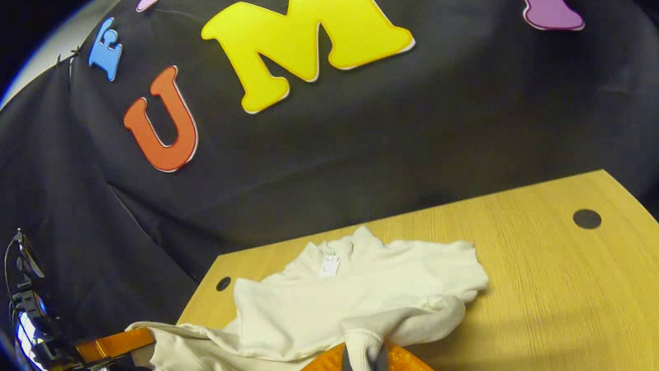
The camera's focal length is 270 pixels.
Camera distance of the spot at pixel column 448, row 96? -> about 415 mm
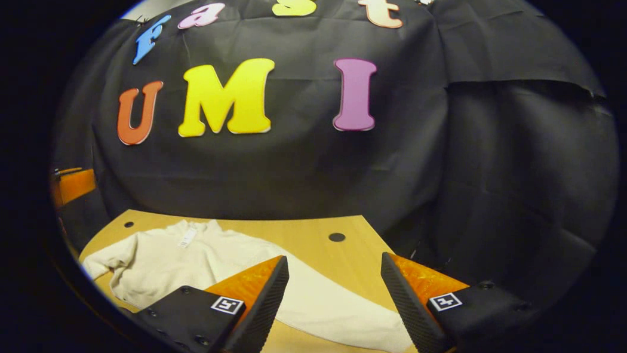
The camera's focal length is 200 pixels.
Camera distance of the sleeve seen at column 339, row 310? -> about 294 mm
